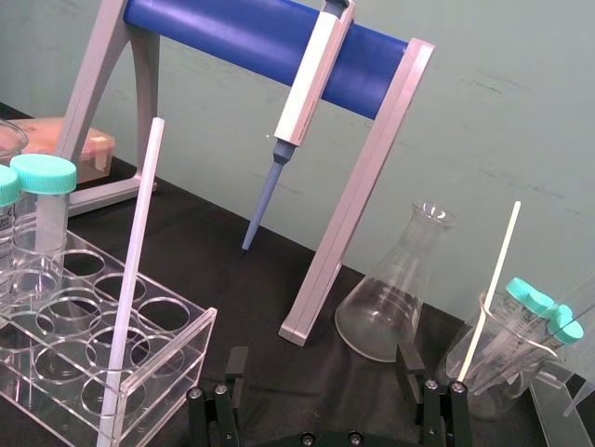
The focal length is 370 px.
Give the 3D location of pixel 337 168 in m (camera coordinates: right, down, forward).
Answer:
(0.074, -0.124, 0.743)

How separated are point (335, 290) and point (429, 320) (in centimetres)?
12.1

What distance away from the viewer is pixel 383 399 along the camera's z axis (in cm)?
31.4

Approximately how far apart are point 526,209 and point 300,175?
17.10 inches

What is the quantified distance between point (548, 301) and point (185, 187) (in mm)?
767

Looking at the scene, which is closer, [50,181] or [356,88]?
[50,181]

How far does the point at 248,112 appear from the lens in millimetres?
757

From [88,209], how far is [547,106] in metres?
0.700

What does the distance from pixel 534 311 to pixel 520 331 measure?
0.066ft

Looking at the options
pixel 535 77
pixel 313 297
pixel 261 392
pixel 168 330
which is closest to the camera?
pixel 261 392

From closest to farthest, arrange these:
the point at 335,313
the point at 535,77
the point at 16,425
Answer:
the point at 16,425 → the point at 335,313 → the point at 535,77

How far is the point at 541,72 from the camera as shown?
589 millimetres

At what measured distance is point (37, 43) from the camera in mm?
894

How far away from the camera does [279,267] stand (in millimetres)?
442

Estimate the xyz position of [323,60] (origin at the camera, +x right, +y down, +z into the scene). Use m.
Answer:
(0.017, -0.132, 0.284)

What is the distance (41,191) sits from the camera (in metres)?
0.217

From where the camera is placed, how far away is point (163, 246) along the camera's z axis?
0.407 meters

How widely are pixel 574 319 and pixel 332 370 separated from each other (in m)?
0.197

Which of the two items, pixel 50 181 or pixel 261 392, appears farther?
pixel 261 392

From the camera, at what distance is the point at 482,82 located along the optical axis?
62.0cm

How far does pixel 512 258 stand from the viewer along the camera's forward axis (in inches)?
27.63

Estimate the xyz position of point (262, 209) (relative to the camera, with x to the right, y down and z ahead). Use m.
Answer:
(-0.033, -0.017, 0.316)

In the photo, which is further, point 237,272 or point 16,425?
point 237,272
